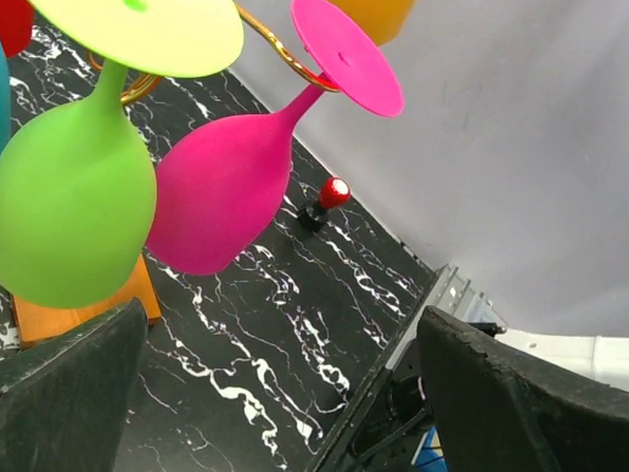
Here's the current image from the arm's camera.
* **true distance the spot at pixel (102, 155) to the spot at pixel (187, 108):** 48.3 centimeters.
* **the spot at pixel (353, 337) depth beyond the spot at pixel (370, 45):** 32.2 centimeters.
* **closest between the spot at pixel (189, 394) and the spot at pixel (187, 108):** The spot at pixel (189, 394).
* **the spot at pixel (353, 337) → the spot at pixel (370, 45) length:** 39.4 centimeters.
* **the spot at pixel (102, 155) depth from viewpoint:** 19.3 centimeters.
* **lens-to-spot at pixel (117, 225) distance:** 21.1 centimeters.
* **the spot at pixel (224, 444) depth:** 42.6 centimeters.
